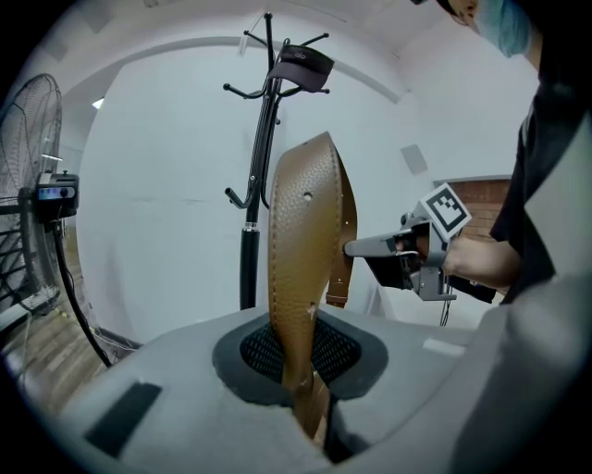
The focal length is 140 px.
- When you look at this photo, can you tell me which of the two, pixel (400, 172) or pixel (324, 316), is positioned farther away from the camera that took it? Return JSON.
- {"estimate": "pixel (400, 172)"}
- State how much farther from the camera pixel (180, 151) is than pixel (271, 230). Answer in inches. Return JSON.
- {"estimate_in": 15.9}
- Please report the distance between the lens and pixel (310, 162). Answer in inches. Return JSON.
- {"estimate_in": 3.3}
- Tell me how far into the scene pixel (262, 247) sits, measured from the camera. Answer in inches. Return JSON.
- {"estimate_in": 25.5}
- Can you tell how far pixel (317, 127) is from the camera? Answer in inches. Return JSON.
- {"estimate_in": 25.3}
